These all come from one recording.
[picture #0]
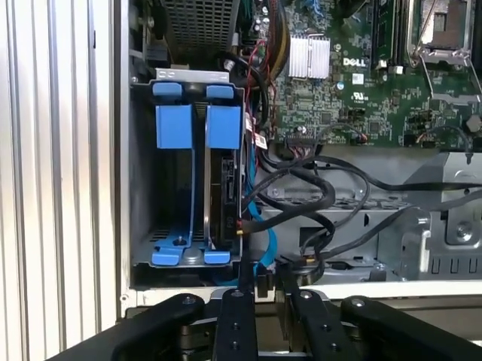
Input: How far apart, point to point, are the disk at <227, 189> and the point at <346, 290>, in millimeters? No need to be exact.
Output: around 100mm
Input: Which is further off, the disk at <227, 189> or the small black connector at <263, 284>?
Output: the disk
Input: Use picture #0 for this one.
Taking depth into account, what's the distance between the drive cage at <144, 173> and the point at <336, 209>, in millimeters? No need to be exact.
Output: around 165mm
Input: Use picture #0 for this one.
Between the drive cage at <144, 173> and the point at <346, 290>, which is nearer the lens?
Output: the point at <346, 290>
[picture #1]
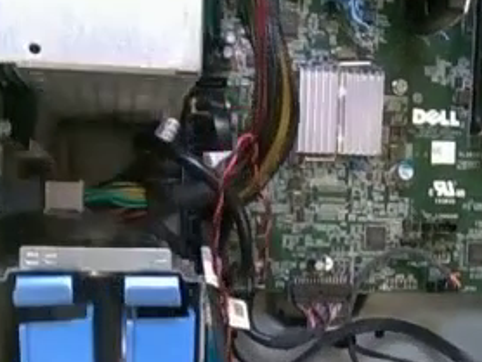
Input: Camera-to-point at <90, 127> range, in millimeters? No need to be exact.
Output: around 326mm
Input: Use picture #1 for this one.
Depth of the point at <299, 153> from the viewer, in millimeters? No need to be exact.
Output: around 351mm
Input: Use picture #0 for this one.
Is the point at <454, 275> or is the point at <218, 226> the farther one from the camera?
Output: the point at <454, 275>
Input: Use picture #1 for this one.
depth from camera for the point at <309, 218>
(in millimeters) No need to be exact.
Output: around 353mm
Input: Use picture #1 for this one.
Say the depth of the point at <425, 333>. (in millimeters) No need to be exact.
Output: around 372mm
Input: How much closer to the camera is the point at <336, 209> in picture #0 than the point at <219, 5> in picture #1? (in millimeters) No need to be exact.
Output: 69mm
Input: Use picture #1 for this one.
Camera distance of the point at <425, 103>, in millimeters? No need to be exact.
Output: around 366mm
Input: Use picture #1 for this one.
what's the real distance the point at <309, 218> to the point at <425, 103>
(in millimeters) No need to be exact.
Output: around 87mm
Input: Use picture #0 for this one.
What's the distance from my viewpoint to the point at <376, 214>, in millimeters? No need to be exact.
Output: around 262mm
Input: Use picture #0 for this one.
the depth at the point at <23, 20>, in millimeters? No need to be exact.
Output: around 303mm
